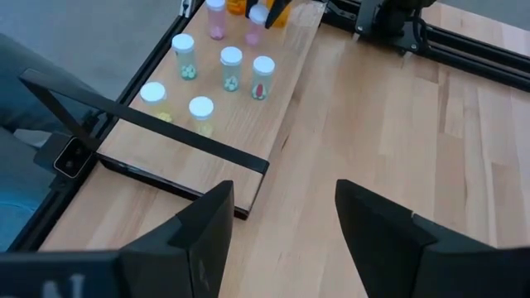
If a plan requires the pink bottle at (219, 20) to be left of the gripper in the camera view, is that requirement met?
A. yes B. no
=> A
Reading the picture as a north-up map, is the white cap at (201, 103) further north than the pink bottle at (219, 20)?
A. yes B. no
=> B
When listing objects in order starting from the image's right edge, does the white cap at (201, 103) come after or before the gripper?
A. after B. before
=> A
